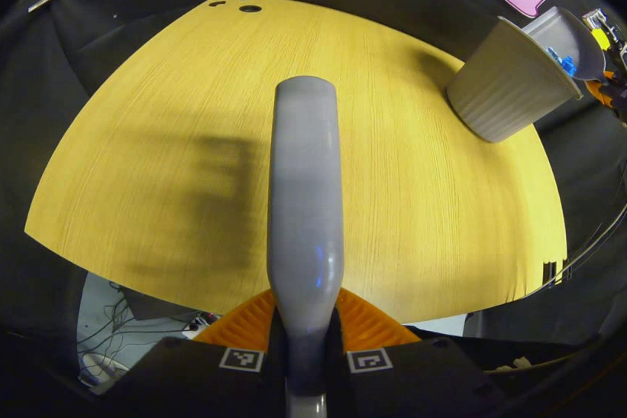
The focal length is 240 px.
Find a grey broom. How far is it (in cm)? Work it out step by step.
Position in the image: (305, 189)
Endpoints: (267, 262), (344, 262)
Size in pixels = 344 - 267 = 77 px
True size ≈ 3.4 cm
Depth = focal length * true size / size in pixels = 240 * 3.4 / 77 = 10.6 cm
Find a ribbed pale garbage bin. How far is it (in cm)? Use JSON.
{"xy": [503, 94], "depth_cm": 30.5}
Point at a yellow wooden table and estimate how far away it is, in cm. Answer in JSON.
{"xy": [431, 220], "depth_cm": 30.0}
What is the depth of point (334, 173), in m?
0.114
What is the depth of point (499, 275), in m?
0.289
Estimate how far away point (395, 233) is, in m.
0.279
